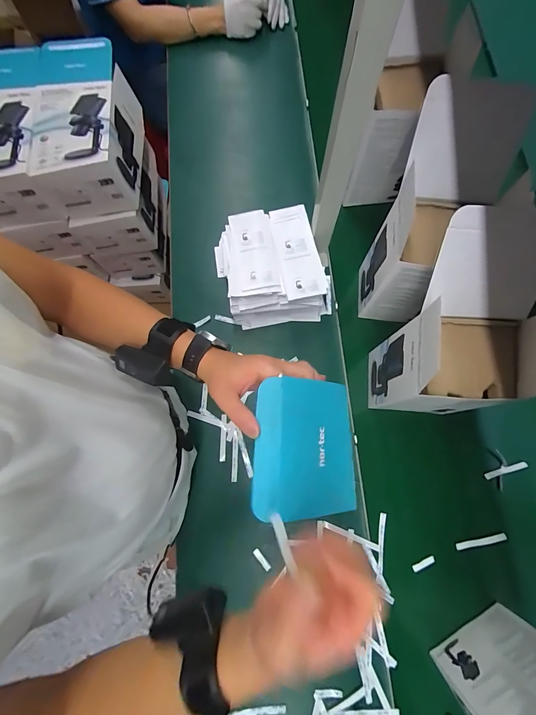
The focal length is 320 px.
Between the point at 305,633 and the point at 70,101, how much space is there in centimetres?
91.6

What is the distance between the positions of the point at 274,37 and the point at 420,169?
75.6 centimetres

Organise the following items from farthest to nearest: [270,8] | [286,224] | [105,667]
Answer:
[270,8] → [286,224] → [105,667]

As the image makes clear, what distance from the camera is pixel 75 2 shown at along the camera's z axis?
3.794 ft

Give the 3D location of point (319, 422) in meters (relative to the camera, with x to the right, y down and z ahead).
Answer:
(0.059, 0.074, 0.364)

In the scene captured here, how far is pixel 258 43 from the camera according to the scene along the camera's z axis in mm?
897

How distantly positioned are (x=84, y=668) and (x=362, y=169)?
83.7cm

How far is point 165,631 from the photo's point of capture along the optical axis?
0.935 ft

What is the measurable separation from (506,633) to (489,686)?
8.6 cm

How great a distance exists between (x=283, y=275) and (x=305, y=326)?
12.3 cm

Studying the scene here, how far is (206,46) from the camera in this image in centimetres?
91.7

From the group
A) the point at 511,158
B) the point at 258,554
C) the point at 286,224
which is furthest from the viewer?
the point at 286,224

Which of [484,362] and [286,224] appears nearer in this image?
[484,362]

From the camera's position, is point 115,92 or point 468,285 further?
point 115,92

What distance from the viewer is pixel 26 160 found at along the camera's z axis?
60.3cm

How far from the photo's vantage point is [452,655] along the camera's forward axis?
512 millimetres

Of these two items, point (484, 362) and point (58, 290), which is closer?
point (58, 290)

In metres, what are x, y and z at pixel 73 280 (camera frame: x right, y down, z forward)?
(-0.230, -0.091, 0.390)

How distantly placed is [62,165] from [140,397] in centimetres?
49.5

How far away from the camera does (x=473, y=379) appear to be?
1.440ft

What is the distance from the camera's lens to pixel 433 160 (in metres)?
0.467

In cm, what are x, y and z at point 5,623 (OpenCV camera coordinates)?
(-19.9, 20.2, 24.8)

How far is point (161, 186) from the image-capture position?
3.243 feet
